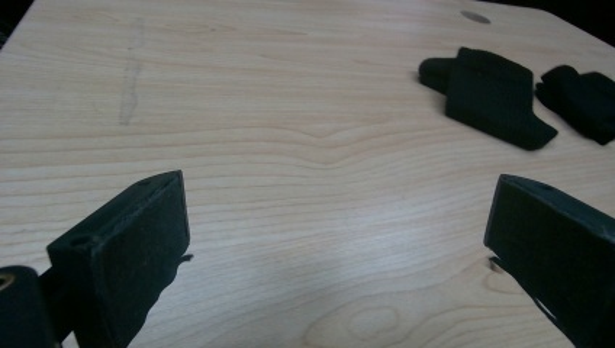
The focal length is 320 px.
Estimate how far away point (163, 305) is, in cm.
12.4
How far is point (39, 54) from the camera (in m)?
0.219
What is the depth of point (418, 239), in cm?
17.1
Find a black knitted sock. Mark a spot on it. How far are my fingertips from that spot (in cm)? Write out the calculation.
Where the fingertips would meet: pixel (334, 195), depth ≈ 11.4 cm
Black knitted sock: pixel (485, 83), depth ≈ 26.8 cm
Ahead = object depth − fingertip depth = 26.8 − 11.4 = 15.4 cm
Right of the fingertips ≈ 14.2 cm
Down from the fingertips ≈ -8.6 cm
Distance = √(ahead² + right² + down²) = √(15.4² + 14.2² + (-8.6)²) = 22.6 cm
